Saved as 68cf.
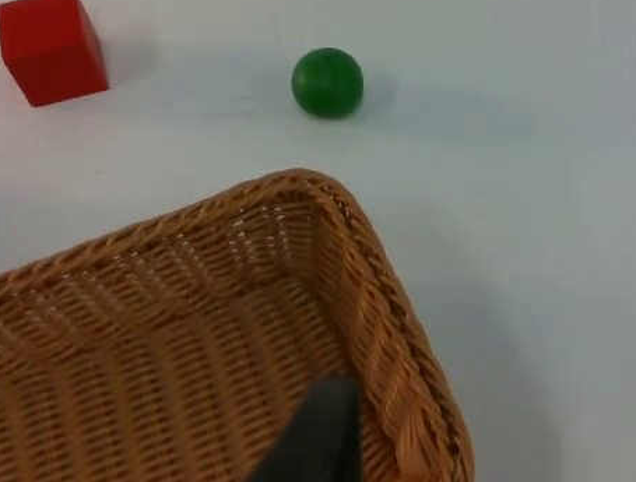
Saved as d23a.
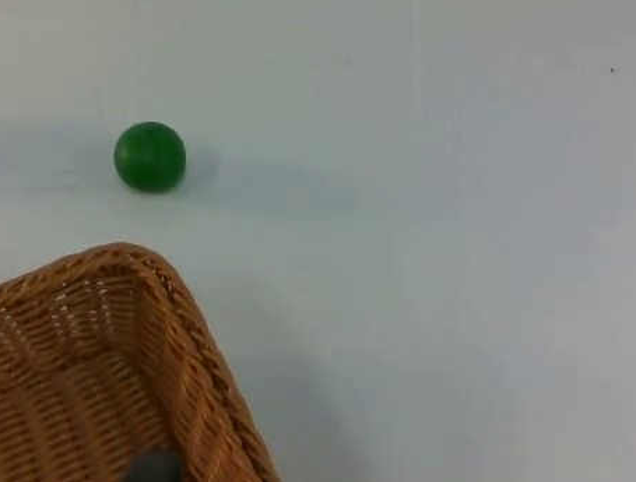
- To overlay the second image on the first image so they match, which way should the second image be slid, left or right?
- right
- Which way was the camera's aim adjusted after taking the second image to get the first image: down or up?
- down
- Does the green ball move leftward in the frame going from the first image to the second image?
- yes
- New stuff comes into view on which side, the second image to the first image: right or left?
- left
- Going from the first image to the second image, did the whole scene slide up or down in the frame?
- down
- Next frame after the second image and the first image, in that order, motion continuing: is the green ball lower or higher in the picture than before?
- higher
